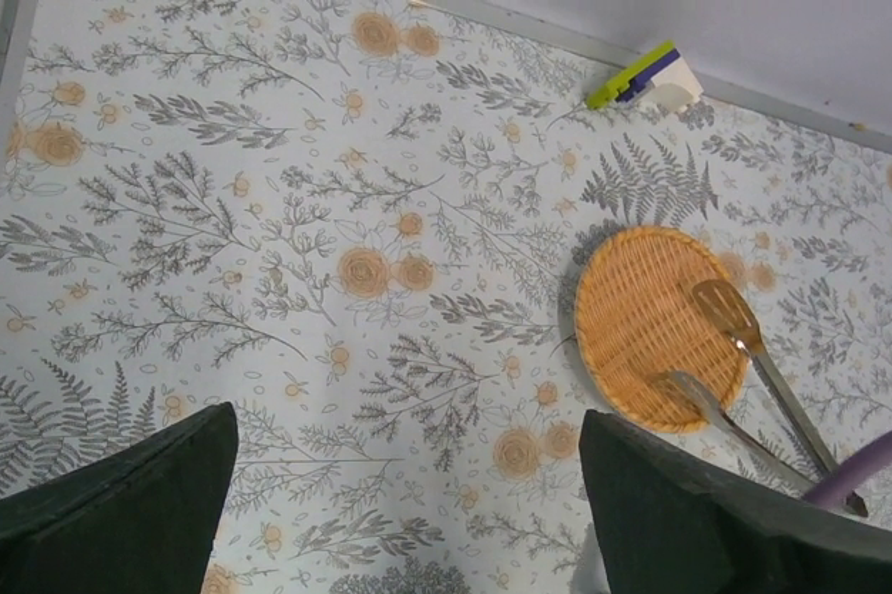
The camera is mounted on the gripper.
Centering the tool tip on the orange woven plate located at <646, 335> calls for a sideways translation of 199 mm right.
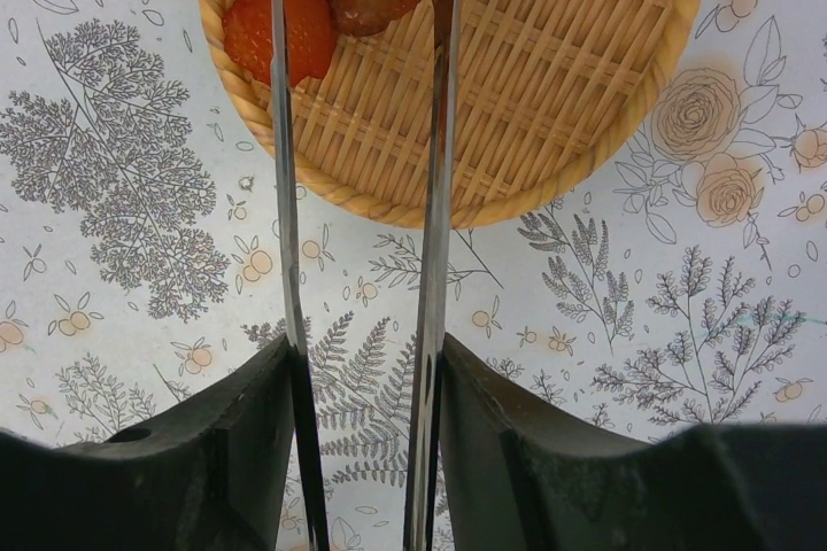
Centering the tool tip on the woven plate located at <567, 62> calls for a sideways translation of 78 mm right.
